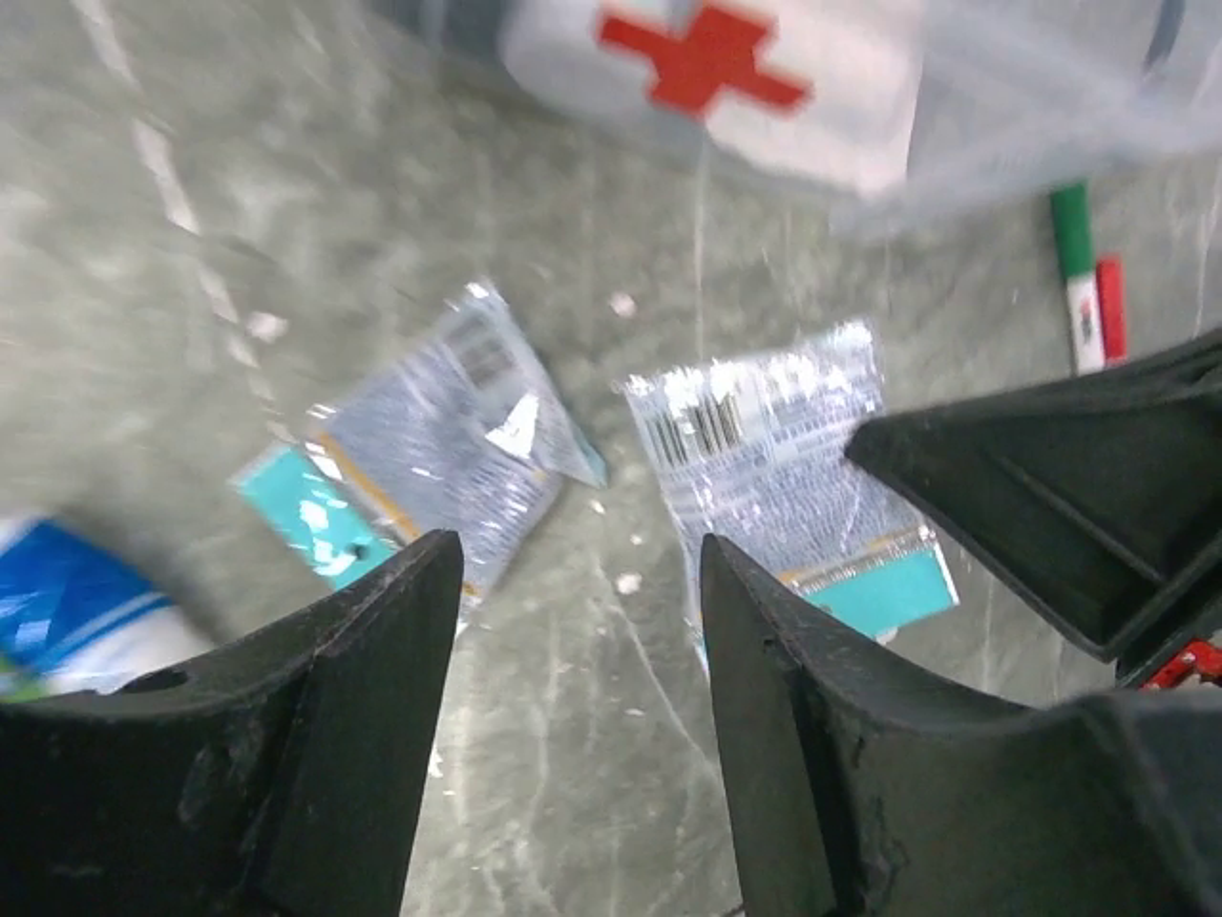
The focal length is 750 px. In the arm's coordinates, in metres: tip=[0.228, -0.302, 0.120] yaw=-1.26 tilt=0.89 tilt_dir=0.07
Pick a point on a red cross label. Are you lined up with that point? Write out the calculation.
Red cross label: at (707, 54)
Spot straight below the gripper: (539, 521)
Offset right in the picture ≈ 0.032 m
Offset up in the picture ≈ 0.120 m
Picture right, in the arm's axes = (cos(yaw), sin(yaw)) = (cos(-1.26), sin(-1.26)) = (0.306, -0.952)
Picture up, in the arm's axes = (-sin(yaw), cos(yaw)) = (0.952, 0.306)
Move = offset right × picture right + offset up × picture up = 0.032 × (0.306, -0.952) + 0.120 × (0.952, 0.306) = (0.124, 0.006) m
Goal = tip + move = (0.228, -0.302) + (0.124, 0.006) = (0.352, -0.296) m
Length of the move = √(0.124² + 0.006²) = 0.124 m
Lined up (within 0.02 m)? 0.124 ≥ 0.02, so no
